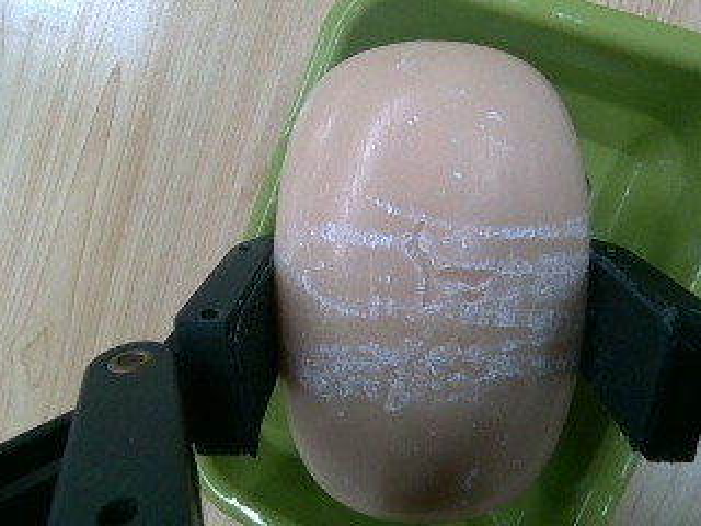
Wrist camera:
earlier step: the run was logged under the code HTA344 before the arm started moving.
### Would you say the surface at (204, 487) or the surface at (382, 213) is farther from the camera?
the surface at (204, 487)

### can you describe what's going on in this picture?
a black gripper has its two fingers on either side of a smooth, peach-coloured bar of soap with white, cracked lines across it. under it is a shiny green dish with raised sides, sitting on a light wood-grain surface.

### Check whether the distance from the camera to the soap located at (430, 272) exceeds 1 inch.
yep

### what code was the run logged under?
HTA344

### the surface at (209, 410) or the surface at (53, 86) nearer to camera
the surface at (209, 410)

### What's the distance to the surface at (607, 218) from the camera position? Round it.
~4 inches

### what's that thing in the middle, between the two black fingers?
it looks like a worn, cracked bar of soap.

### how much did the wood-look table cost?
can't tell from the photo

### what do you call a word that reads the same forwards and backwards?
it's called a palindrome, like 'level'.

